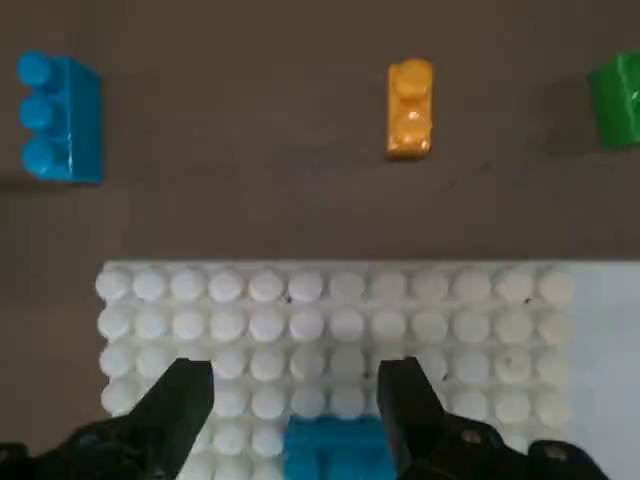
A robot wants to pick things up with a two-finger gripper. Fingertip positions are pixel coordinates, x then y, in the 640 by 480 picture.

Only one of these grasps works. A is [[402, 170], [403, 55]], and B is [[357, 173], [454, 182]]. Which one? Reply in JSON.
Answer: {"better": "A", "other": "misses"}

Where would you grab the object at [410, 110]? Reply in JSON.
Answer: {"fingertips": [[373, 114], [440, 112]]}

